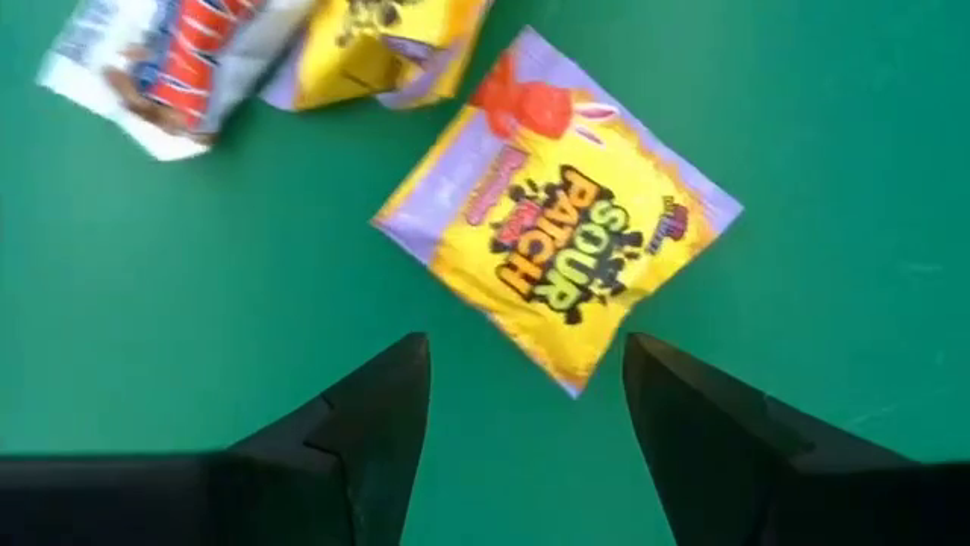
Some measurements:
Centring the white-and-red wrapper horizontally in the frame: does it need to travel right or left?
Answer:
right
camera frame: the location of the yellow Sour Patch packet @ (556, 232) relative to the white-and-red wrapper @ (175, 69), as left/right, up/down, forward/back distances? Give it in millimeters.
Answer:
105 millimeters to the right, 45 millimeters down, 2 millimeters forward
